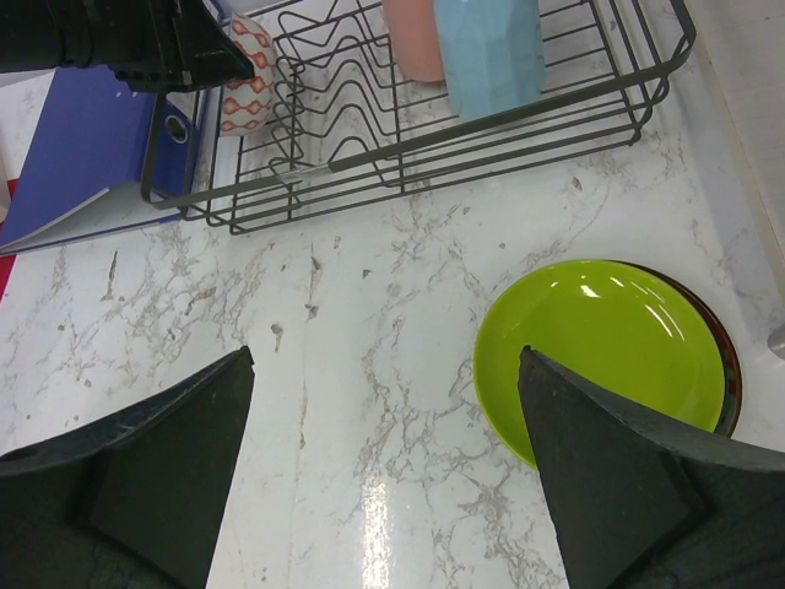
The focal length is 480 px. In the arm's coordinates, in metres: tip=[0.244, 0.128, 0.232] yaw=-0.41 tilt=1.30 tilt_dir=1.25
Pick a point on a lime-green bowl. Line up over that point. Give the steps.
Lime-green bowl: at (601, 344)
Going straight down, the gripper lands at: (485, 443)
Error right in the image ≈ 0.087 m
Error up in the image ≈ 0.060 m
Image right, in the arm's axes = (cos(yaw), sin(yaw)) = (cos(-0.41), sin(-0.41)) = (0.917, -0.399)
Image up, in the arm's axes = (-sin(yaw), cos(yaw)) = (0.399, 0.917)
Move = error right * image right + error up * image up = 0.087 * (0.917, -0.399) + 0.060 * (0.399, 0.917) = (0.104, 0.020) m
Goal = tip + move = (0.244, 0.128) + (0.104, 0.020) = (0.348, 0.148) m
Length of the move = sqrt(0.104^2 + 0.020^2) = 0.106 m
Lined up before the move (within 0.02 m)? 0.106 >= 0.02, so no
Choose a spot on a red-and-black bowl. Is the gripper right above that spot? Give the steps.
Red-and-black bowl: at (725, 356)
Going straight down, the gripper lands at: (485, 443)
Error right in the image ≈ 0.157 m
Error up in the image ≈ 0.042 m
Image right, in the arm's axes = (cos(yaw), sin(yaw)) = (cos(-0.41), sin(-0.41)) = (0.917, -0.399)
Image up, in the arm's axes = (-sin(yaw), cos(yaw)) = (0.399, 0.917)
Move = error right * image right + error up * image up = 0.157 * (0.917, -0.399) + 0.042 * (0.399, 0.917) = (0.161, -0.024) m
Goal = tip + move = (0.244, 0.128) + (0.161, -0.024) = (0.405, 0.104) m
Length of the move = sqrt(0.161^2 + (-0.024)^2) = 0.163 m
Lined up (within 0.02 m)? 0.163 >= 0.02, so no
